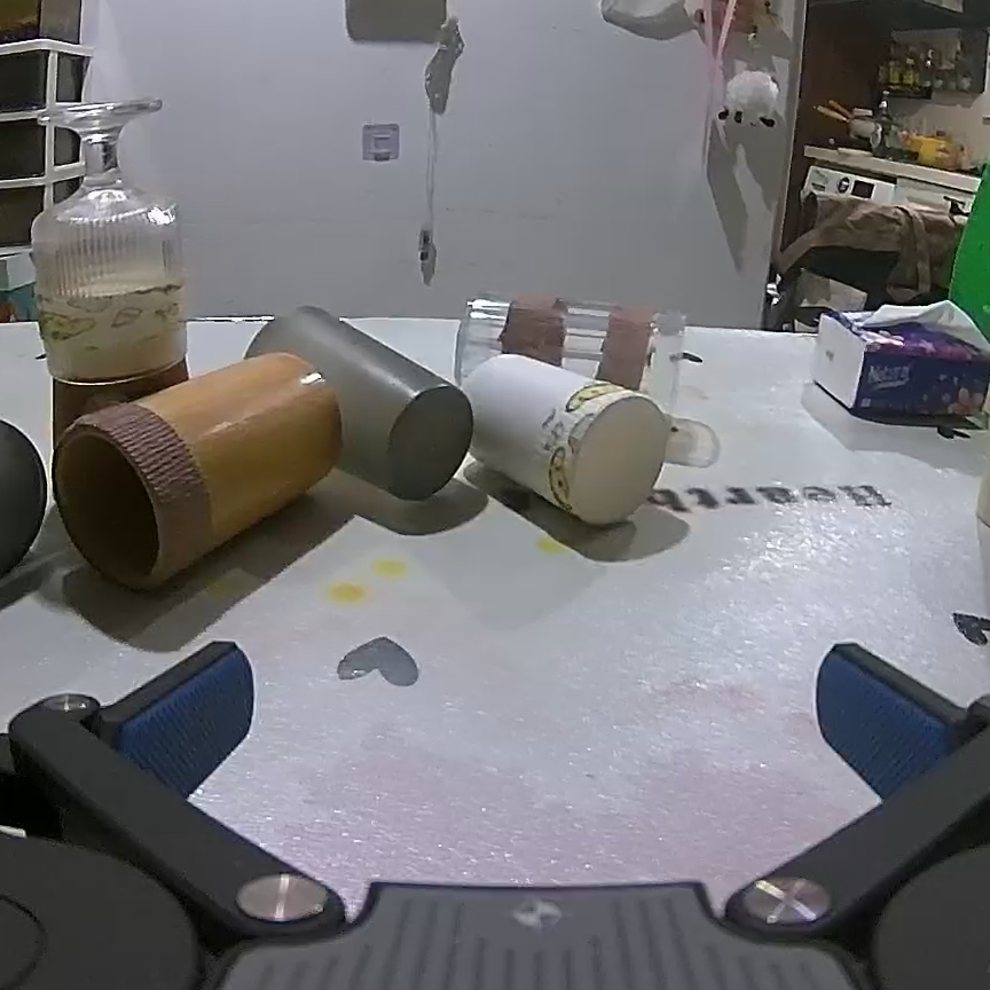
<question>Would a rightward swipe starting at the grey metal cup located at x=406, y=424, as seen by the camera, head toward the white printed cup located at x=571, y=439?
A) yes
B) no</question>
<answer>A</answer>
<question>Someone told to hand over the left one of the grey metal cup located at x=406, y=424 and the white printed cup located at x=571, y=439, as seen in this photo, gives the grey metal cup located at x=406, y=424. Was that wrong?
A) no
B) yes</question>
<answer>A</answer>
